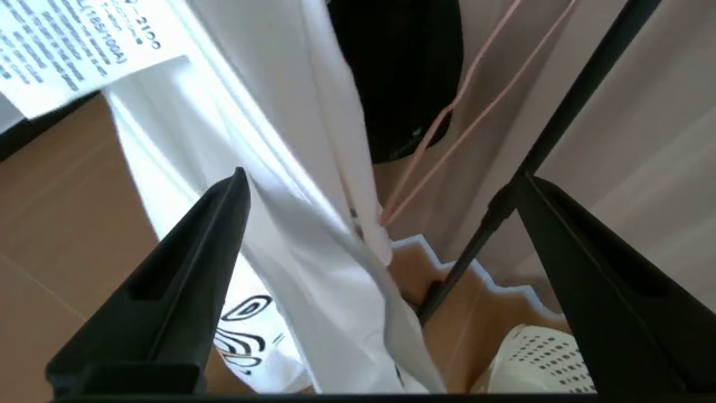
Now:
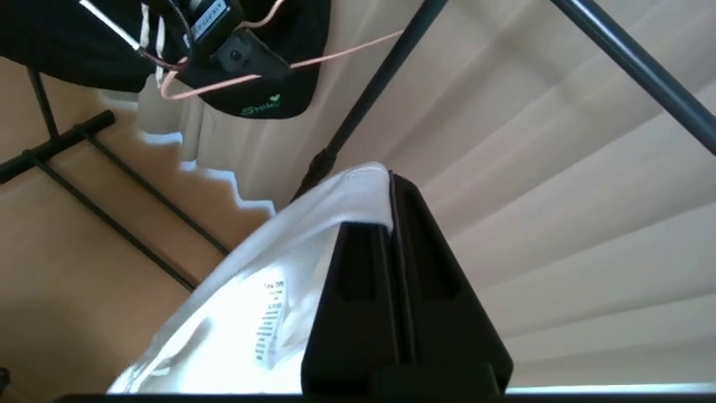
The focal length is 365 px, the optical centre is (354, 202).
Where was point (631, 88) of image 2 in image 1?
out of view
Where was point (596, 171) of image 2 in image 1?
out of view
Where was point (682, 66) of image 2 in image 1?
out of view
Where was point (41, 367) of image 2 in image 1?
out of view
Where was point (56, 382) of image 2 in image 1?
out of view
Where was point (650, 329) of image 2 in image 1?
out of view
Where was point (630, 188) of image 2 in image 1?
out of view
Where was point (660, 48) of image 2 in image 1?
out of view
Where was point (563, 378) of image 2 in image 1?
out of view
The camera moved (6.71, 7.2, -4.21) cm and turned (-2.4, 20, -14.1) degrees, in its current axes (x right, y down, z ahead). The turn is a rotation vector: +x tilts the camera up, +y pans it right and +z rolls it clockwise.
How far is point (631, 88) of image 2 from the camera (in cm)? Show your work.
In image 1: out of view, so can't triangulate
Estimated depth ≈ 57.9 cm
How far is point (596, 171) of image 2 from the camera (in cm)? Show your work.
In image 1: out of view, so can't triangulate
Estimated depth ≈ 69.0 cm
